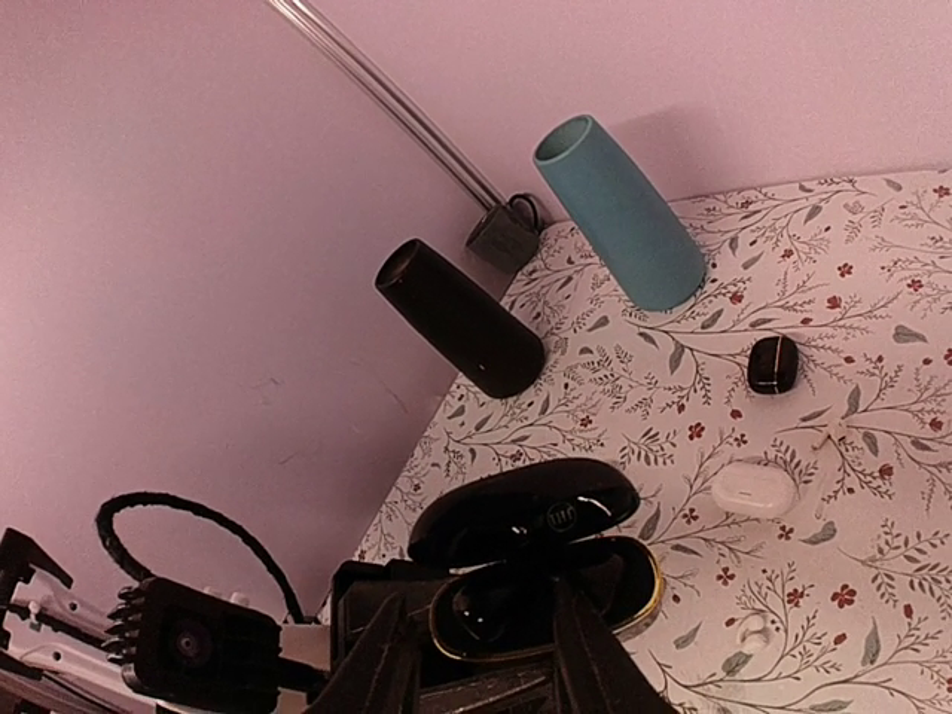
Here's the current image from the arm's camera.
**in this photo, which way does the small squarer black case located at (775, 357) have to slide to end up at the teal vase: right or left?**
left

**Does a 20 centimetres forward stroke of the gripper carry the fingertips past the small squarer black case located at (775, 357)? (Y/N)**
N

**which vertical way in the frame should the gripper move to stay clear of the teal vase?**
down

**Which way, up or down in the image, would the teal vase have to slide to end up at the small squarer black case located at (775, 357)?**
down

